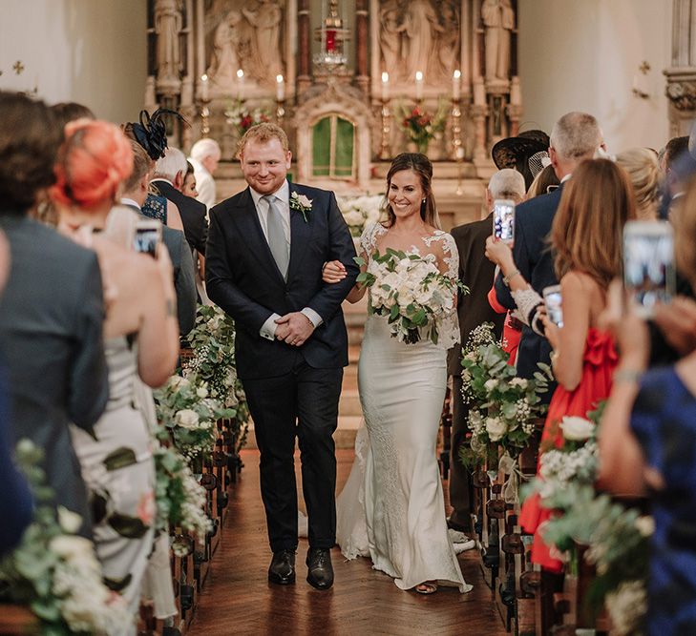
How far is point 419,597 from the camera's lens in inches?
216

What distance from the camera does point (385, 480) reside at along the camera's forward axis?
589cm

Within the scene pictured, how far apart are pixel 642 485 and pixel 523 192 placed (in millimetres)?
3924

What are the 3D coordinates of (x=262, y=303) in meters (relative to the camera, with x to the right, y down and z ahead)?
(-0.39, -0.07, 5.63)

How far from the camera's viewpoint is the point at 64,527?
8.39ft

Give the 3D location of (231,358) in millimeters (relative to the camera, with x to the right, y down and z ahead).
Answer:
(-647, 223, 6812)

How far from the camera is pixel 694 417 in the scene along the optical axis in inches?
82.7

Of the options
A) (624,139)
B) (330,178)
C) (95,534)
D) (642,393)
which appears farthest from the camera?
(330,178)

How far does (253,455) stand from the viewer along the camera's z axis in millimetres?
9180

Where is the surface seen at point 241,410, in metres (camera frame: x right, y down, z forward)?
(-0.68, 0.59, 7.77)

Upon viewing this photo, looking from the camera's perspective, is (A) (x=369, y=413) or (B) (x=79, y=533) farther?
(A) (x=369, y=413)

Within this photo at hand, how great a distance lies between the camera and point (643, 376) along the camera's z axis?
2209 millimetres

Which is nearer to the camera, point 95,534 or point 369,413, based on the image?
point 95,534

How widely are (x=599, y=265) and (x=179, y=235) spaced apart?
1872 millimetres

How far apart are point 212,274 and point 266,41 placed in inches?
382

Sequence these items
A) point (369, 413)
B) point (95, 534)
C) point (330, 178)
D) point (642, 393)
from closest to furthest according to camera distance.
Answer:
point (642, 393) → point (95, 534) → point (369, 413) → point (330, 178)

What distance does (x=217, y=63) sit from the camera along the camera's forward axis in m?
14.8

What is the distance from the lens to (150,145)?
598 cm

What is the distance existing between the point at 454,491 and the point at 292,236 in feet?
6.02

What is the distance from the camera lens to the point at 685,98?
32.1 ft

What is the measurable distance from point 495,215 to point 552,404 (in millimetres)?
748

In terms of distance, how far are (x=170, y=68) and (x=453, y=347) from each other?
9.05m

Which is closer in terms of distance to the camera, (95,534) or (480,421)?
(95,534)
